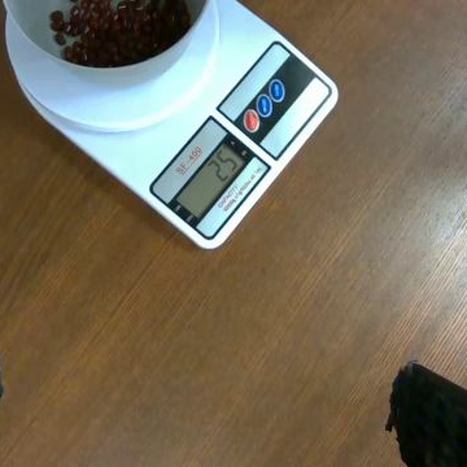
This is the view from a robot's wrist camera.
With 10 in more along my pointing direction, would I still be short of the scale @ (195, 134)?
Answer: No.
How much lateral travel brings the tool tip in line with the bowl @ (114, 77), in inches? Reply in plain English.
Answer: The lateral move that lines the hand up with the bowl @ (114, 77) is 2.0 in left.
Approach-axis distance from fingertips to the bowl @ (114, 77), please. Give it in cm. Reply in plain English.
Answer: The remaining forward travel before the fingers are even with the bowl @ (114, 77) is 18.7 cm.
